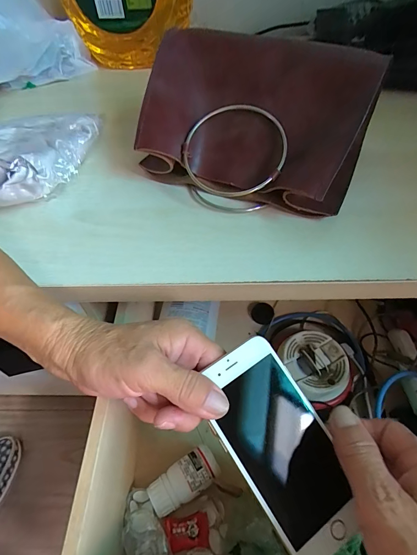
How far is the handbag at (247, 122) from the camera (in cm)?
30.8
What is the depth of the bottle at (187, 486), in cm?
34.0
